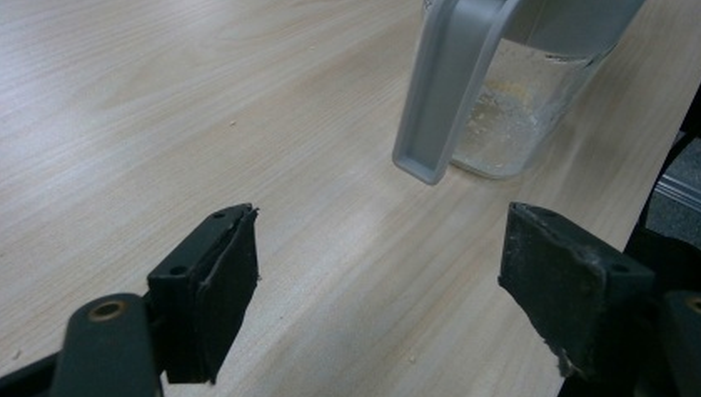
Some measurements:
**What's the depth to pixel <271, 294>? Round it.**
Approximately 5 inches.

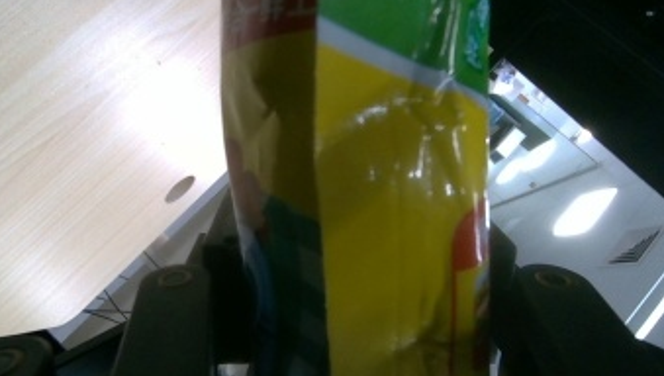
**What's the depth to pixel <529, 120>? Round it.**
Approximately 151 inches.

